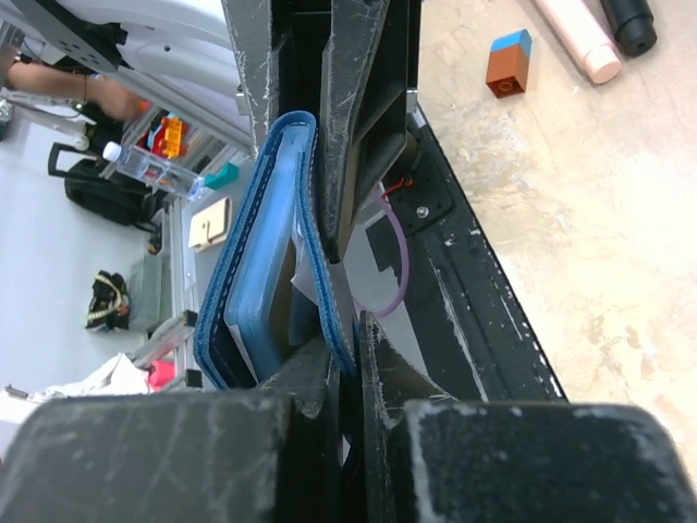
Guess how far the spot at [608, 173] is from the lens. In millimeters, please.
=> Somewhere near 375 millimeters.
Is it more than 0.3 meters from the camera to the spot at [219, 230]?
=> yes
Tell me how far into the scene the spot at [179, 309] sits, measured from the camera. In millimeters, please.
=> 804 millimeters or so.
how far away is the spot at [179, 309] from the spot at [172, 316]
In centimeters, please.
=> 2.8 centimeters or so.
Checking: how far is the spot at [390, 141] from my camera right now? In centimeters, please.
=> I'd say 17.1 centimeters.
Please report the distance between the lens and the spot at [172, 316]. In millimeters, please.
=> It's about 818 millimeters away.
